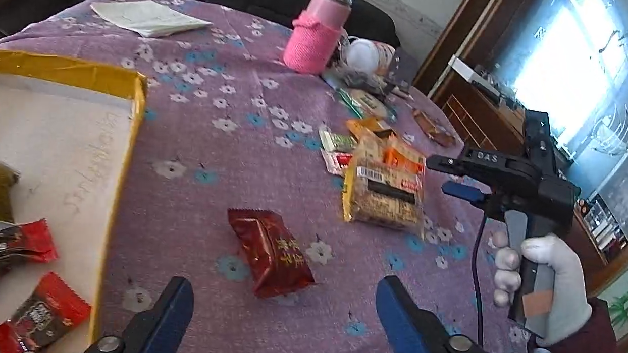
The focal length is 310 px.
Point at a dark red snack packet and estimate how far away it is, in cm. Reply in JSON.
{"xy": [272, 251], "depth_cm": 20.6}
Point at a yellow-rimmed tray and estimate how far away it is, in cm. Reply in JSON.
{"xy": [47, 62], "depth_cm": 22.5}
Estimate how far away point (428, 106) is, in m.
0.707
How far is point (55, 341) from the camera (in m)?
0.119
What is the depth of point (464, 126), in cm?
121.3
